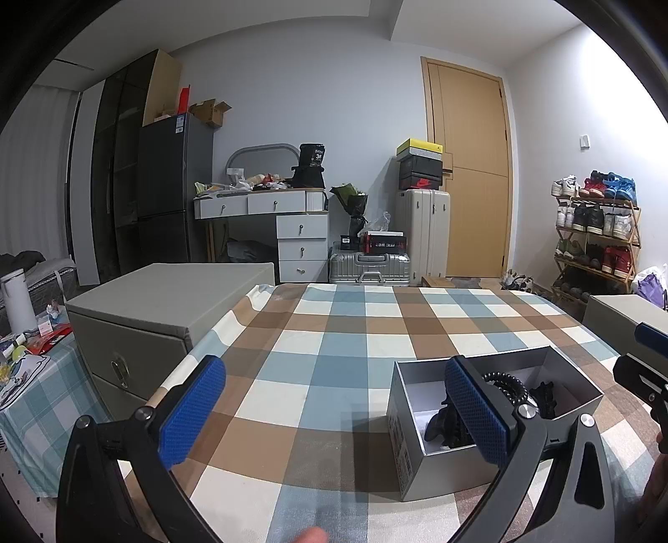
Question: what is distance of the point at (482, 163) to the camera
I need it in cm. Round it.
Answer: 188

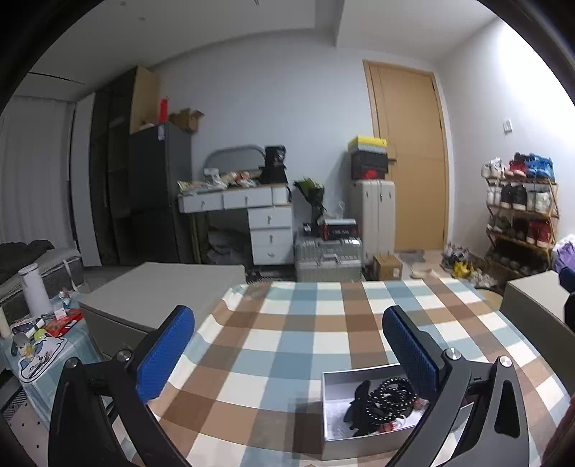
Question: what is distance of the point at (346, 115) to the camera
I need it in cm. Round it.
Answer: 186

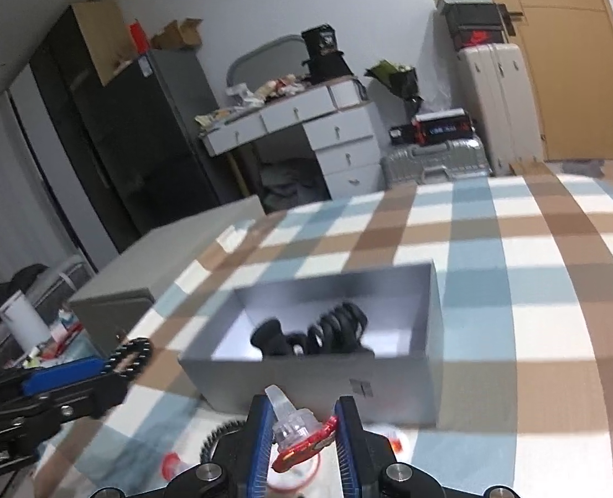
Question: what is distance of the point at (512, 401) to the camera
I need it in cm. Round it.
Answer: 17

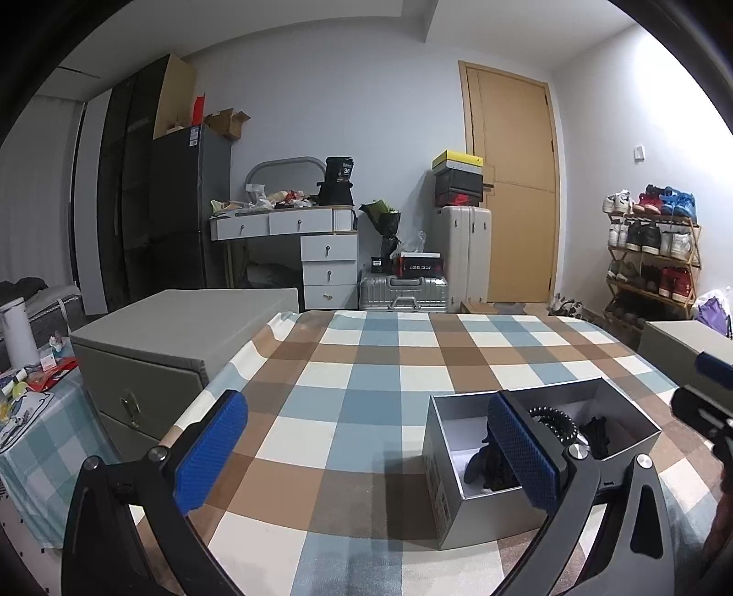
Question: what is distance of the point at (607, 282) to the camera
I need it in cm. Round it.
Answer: 126

